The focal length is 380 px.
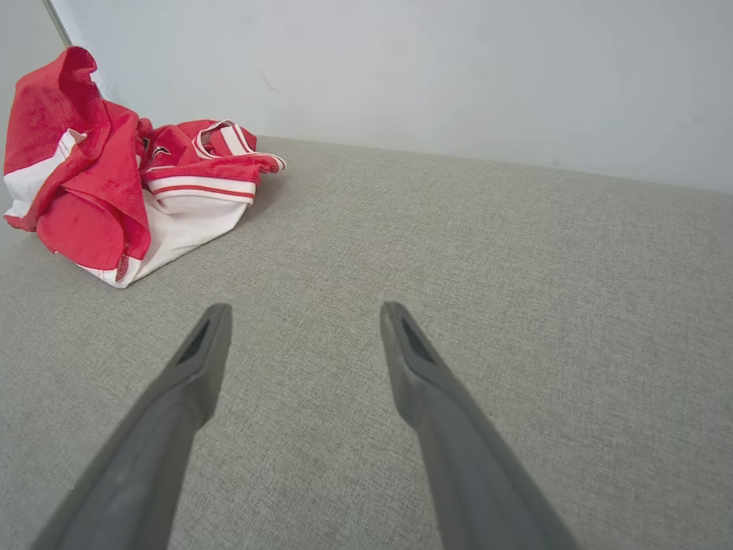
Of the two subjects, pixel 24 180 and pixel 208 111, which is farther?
pixel 208 111

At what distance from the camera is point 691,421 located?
0.564ft

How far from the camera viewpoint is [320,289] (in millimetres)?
239

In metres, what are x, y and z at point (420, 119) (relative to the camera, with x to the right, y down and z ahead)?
(0.073, -0.215, 0.531)

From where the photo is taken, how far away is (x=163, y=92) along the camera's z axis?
2.386 feet

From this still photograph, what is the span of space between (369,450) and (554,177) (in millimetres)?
282

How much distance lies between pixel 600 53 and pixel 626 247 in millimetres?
266

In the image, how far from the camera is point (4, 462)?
0.612 feet

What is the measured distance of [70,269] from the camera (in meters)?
0.290

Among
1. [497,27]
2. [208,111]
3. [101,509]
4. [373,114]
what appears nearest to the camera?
[101,509]

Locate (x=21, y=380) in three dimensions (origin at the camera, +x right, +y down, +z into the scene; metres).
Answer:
(-0.232, 0.072, 0.220)

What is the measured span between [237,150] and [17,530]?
0.339m

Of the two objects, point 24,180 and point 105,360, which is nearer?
point 105,360

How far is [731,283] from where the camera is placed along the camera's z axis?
22.6cm

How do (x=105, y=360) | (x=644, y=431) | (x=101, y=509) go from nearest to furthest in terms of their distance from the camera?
(x=101, y=509), (x=644, y=431), (x=105, y=360)

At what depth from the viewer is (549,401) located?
18.1 centimetres

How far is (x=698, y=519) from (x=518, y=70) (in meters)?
0.440

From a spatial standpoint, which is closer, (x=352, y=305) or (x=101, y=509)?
(x=101, y=509)

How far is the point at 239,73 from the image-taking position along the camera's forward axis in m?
0.616

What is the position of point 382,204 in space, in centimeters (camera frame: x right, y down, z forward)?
(1.2, -5.7, 30.9)

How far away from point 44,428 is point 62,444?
21 millimetres

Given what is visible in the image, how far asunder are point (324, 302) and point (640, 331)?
166mm

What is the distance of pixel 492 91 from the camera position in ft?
1.538
